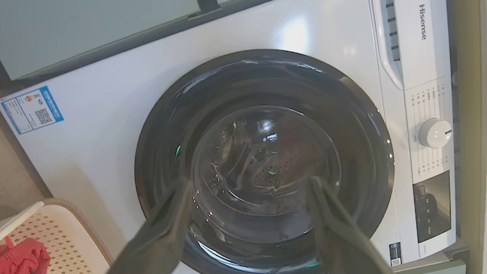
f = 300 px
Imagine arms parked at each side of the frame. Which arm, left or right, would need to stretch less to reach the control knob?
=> right
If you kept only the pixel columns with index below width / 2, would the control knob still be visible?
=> no
